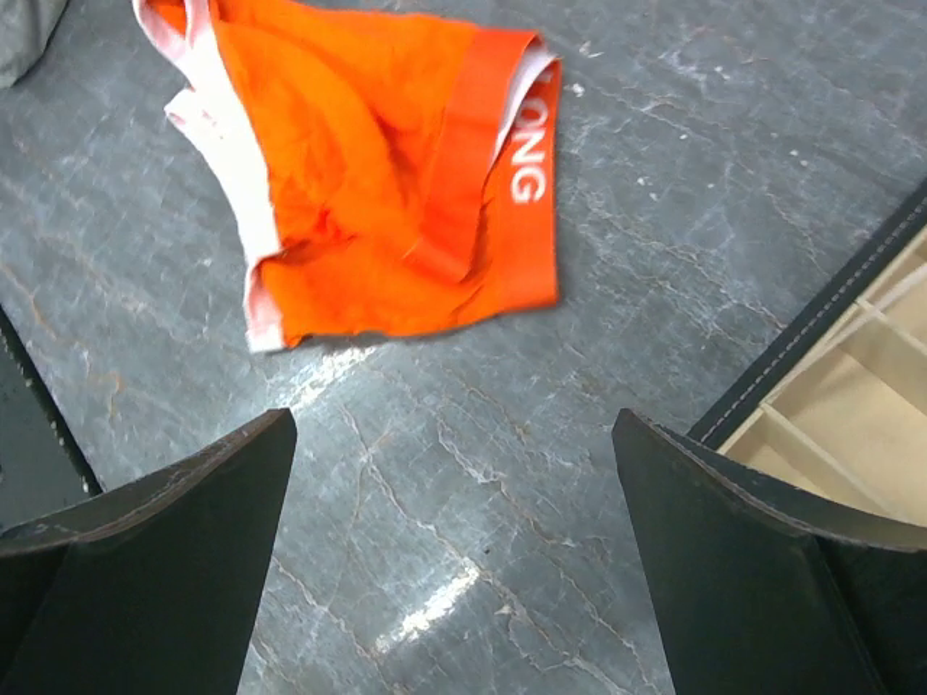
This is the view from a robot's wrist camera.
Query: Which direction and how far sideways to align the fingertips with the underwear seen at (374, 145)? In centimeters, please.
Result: left by 4.3
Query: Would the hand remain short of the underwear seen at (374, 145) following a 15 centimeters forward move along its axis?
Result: Yes.
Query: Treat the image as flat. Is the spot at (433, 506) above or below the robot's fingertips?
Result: Below.
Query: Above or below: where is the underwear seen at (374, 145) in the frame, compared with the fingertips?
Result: Above.
